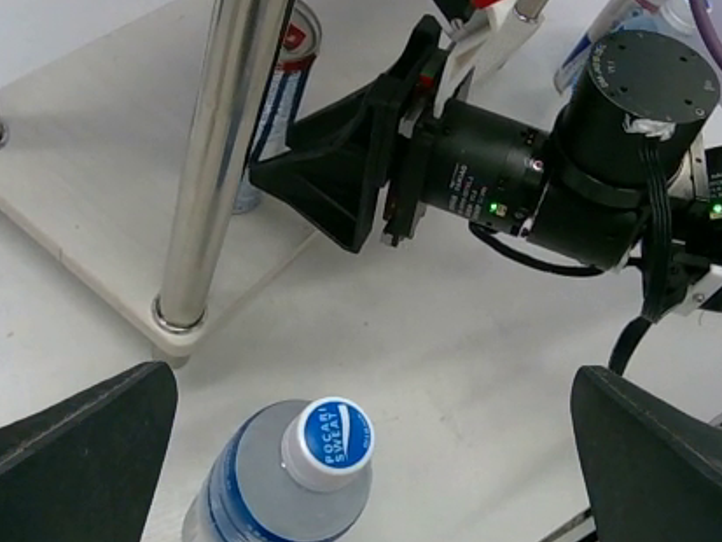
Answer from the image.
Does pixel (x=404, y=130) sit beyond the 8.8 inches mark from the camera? Yes.
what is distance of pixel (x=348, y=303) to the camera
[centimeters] 50.9 centimeters.
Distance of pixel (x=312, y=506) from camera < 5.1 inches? No.
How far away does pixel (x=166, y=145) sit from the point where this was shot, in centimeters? 44.7 centimeters.
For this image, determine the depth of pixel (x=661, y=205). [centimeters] 28.9 centimeters.
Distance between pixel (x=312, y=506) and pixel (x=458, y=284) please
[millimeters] 321 millimeters.
